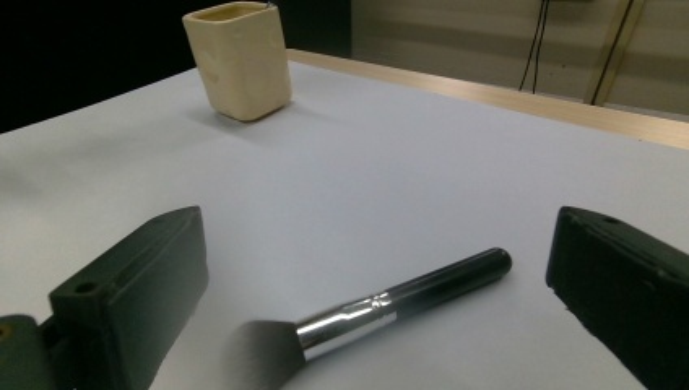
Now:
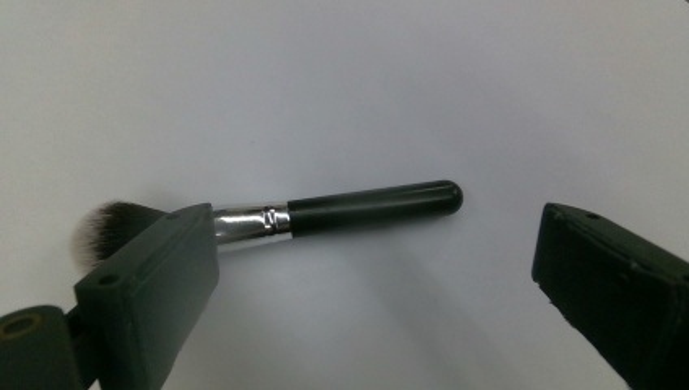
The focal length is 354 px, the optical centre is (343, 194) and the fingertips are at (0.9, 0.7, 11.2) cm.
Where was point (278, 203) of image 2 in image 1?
[378, 292]
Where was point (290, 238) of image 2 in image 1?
[395, 318]
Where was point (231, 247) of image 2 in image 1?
[350, 337]
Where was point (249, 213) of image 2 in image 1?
[359, 303]
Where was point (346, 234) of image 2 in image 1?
[437, 308]
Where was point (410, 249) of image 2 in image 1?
[483, 312]
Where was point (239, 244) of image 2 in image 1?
[356, 332]
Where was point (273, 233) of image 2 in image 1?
[382, 315]
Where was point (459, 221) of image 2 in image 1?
[514, 281]
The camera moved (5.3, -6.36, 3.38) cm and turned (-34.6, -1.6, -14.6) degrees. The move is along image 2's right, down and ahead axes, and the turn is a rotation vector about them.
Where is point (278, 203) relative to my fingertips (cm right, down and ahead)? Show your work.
Match in image 1: (378, 292)
Lens distortion: small
Without the rotation = (378, 292) rotated by (34.6, 1.6, 14.6) degrees = (391, 81)
Parallax in y = 81 - 203 = -122 px
Pixels from centre = 81 - 194 = -113 px
Depth = (focal length · move down - pixels from centre · move ahead) / parallax = (354 · (-6.36) - (-113) · 3.38) / (-122) = (-2251.44 - (-381.94)) / (-122) = -1869.5 / (-122) = 15.3 cm
Right of the camera = (x - centre x) · depth / focal length = (278 - 343) · 15.3 / 354 = -2.8 cm
Down from the camera = (y - centre y) · depth / focal length = (203 - 194) · 15.3 / 354 = 0.4 cm
From the fingertips = (right, down, depth) - fingertips = (-2.8, 0.4, 15.3) - (0.9, 0.7, 11.2) = (-3.7, -0.3, 4.1) cm
Between the fingers? no
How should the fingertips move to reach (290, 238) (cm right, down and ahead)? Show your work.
Match in image 1: (395, 318)
Lens distortion: small
Without the rotation = (395, 318) rotated by (34.6, 1.6, 14.6) degrees = (399, 110)
Parallax in y = 110 - 238 = -128 px
Pixels from centre = 110 - 194 = -84 px
Depth = (focal length · move down - pixels from centre · move ahead) / parallax = (354 · (-6.36) - (-84) · 3.38) / (-128) = (-2251.44 - (-283.92)) / (-128) = -1967.52 / (-128) = 15.4 cm
Right of the camera = (x - centre x) · depth / focal length = (290 - 343) · 15.4 / 354 = -2.3 cm
Down from the camera = (y - centre y) · depth / focal length = (238 - 194) · 15.4 / 354 = 1.9 cm
From the fingertips = (right, down, depth) - fingertips = (-2.3, 1.9, 15.4) - (0.9, 0.7, 11.2) = (-3.2, 1.2, 4.2) cm
Between the fingers? no
